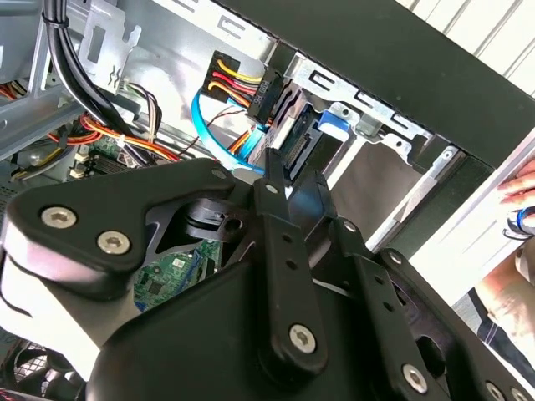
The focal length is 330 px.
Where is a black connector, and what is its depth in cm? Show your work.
Pixel: (270, 89)
Edge pixels: (255, 121), (277, 72)
Span in the image = sqrt((277 - 255)**2 + (121 - 72)**2) = 54 px
True span ~ 2.3 cm
Depth = focal length * true span / span in the image = 330 * 2.3 / 54 = 14.1 cm
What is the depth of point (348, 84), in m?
0.154
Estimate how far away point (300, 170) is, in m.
0.195
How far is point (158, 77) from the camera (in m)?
0.313
